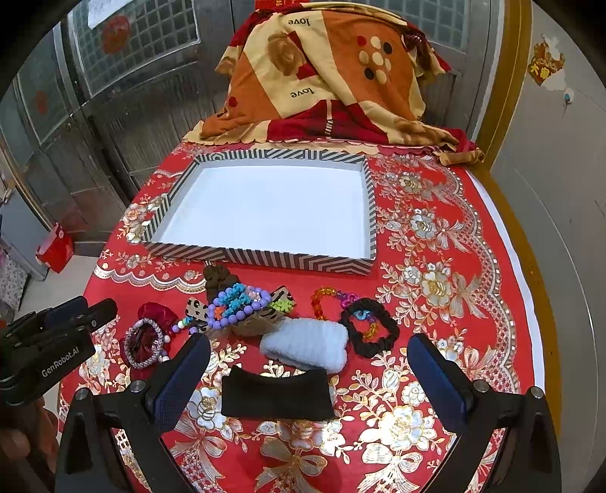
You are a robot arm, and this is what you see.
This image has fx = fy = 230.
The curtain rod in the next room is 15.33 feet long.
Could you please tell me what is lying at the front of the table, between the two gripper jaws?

It is a flat, black, rectangular piece of what looks like fabric.

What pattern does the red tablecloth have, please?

Flowers, leaves and bows

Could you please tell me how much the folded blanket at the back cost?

Sorry, the photo can't show that.

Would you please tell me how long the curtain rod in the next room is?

15.33 feet

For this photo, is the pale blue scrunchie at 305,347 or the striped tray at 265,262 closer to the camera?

The pale blue scrunchie.

